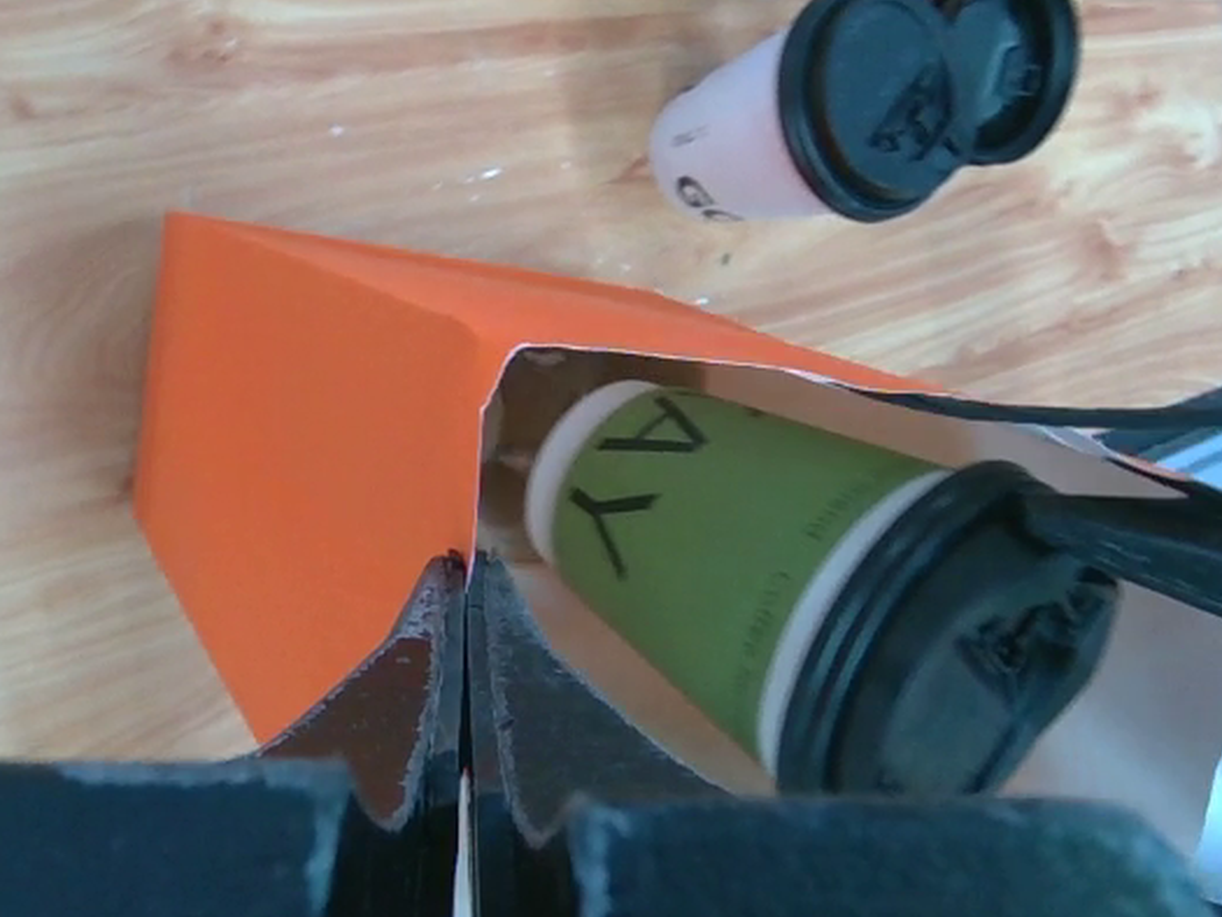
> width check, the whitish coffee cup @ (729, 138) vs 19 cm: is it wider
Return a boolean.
false
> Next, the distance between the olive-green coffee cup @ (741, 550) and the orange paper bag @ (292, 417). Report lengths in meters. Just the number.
0.101
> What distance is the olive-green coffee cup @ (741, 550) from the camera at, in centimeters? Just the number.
21.4
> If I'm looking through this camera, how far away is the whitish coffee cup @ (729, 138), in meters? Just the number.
0.411
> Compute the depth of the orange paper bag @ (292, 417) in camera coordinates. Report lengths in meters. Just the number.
0.219
